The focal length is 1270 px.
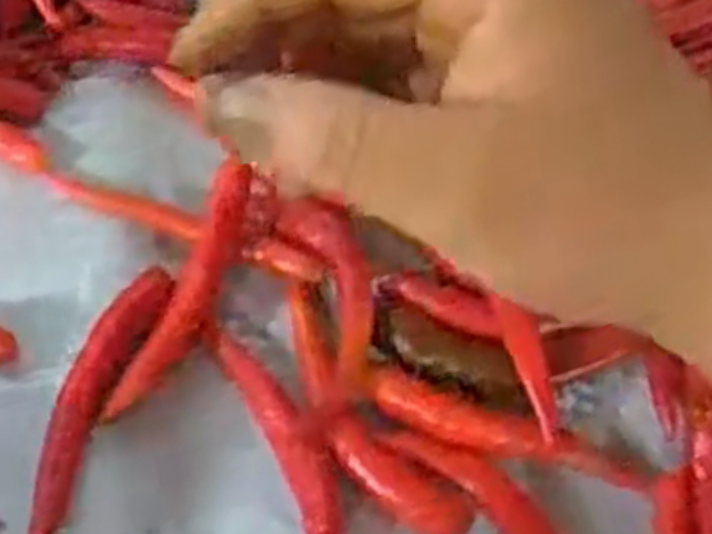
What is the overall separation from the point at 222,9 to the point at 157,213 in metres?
0.09

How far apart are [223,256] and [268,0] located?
0.273ft

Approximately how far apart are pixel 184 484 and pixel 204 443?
0.44 inches

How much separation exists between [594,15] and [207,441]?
0.430 ft

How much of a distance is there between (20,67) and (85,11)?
2.9 centimetres

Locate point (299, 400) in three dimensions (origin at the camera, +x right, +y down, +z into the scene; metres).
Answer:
(-0.013, 0.031, 0.299)

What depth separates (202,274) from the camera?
30.7cm

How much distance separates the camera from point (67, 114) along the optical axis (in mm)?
338

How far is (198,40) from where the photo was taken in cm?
24.7

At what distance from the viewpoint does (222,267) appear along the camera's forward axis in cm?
30.8

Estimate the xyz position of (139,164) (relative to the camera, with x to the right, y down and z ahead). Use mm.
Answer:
(-57, -27, 332)

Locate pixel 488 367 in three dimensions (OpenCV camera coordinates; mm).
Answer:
(31, 23, 302)

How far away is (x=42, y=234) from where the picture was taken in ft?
1.04

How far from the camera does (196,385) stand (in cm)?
30.2

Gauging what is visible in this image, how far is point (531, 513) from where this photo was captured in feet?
0.95

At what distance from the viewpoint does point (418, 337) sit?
0.30 meters

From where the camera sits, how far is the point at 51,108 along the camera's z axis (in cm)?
33.9
